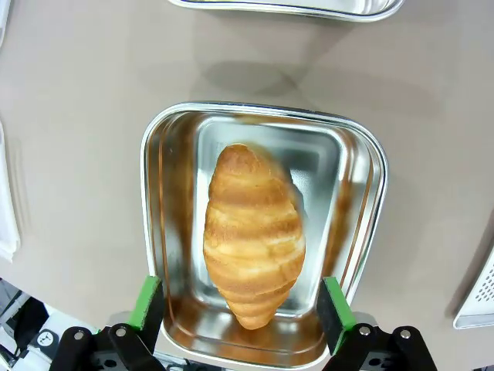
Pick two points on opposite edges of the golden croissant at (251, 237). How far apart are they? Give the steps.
Real size ≈ 6.5 cm
Endpoints: (203, 237), (304, 237)
Size in pixels = 304 − 203 = 101 px
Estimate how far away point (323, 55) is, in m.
0.154
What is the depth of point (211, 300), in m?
0.231
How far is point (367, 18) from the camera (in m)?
0.096
